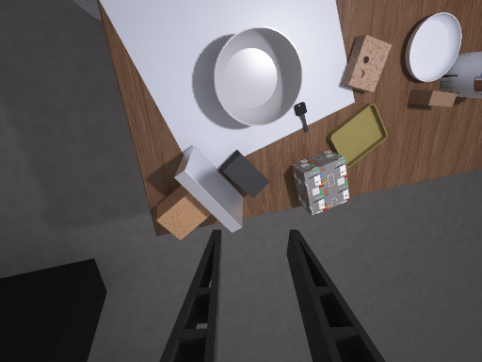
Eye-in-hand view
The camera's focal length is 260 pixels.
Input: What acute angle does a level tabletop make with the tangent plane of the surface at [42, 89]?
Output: 0 degrees
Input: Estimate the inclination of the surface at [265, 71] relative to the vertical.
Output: 90 degrees
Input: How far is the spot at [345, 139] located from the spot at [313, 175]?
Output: 0.113 m
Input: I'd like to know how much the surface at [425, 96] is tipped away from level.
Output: 89 degrees
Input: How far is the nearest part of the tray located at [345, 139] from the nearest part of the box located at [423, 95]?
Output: 0.068 m
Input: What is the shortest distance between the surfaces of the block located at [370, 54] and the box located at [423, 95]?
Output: 0.098 m
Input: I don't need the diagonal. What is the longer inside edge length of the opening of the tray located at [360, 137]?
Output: 0.097 m
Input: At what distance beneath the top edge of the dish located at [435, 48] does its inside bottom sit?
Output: 0.016 m
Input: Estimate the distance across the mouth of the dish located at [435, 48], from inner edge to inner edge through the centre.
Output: 0.105 m
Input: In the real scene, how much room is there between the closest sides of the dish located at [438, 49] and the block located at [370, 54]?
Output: 0.042 m
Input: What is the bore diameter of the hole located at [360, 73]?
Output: 0.013 m
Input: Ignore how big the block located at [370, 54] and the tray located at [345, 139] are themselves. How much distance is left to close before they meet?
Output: 0.022 m
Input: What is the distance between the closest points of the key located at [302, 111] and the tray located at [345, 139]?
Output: 0.045 m
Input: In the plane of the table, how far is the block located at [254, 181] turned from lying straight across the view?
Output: 46 degrees
